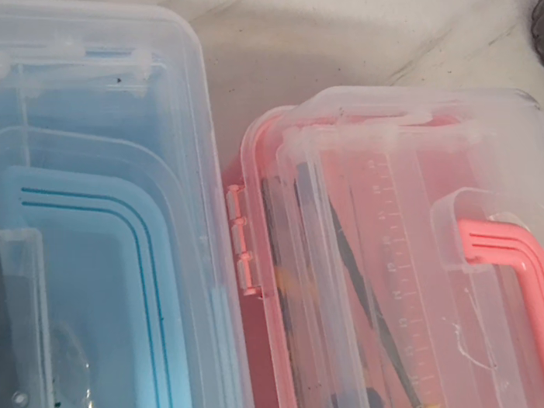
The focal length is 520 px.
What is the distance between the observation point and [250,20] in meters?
0.37

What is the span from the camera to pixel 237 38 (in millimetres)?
358

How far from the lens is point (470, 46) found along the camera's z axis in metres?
0.46

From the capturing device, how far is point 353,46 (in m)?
0.40
